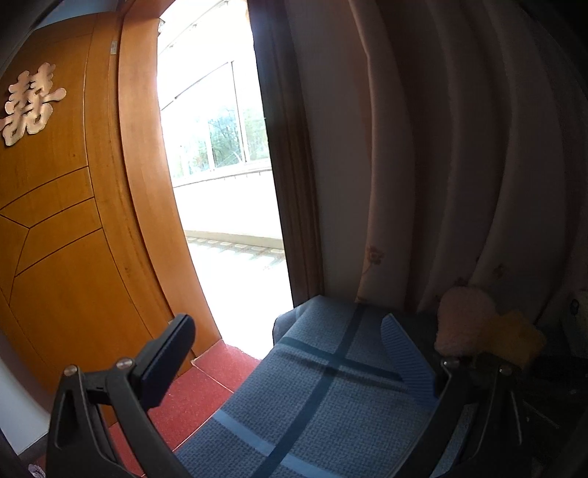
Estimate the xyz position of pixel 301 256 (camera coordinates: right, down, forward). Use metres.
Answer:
(0.019, 0.006, 0.327)

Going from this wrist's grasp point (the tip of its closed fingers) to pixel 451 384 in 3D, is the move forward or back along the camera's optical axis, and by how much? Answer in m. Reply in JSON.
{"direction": "back", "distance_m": 0.080}

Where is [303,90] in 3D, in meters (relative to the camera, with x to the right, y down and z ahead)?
(0.018, -0.196, 0.221)

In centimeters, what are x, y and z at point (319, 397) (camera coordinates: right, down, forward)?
(2.6, 12.0, 15.5)

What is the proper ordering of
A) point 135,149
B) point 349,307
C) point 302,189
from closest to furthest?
point 349,307
point 302,189
point 135,149

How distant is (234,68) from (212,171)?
114.2cm

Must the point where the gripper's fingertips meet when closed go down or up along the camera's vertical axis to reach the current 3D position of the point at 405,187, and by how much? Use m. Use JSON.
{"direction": "up", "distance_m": 0.089}

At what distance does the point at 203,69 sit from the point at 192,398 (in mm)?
2721

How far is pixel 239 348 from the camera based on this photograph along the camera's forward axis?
3.973 feet

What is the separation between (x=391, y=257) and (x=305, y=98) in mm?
208

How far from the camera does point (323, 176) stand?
258 millimetres

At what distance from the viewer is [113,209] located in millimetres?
653

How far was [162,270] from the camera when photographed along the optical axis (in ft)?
2.928

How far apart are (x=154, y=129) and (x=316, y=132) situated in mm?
877

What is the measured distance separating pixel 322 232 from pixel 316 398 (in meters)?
0.204

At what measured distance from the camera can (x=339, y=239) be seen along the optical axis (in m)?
0.281

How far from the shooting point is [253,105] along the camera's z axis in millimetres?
1707

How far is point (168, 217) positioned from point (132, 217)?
0.178 m

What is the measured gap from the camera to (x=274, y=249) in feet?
7.997

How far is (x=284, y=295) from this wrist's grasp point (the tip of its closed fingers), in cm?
156.7

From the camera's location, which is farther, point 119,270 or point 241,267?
point 241,267

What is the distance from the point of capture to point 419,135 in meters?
0.142

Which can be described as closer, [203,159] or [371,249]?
[371,249]

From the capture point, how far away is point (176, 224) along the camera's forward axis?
36.58 inches

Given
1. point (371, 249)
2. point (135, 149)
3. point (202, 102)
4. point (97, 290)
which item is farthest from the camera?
point (202, 102)

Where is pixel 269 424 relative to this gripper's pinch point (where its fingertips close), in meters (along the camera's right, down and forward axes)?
(-0.014, 0.099, 0.005)

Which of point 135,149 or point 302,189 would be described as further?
point 135,149
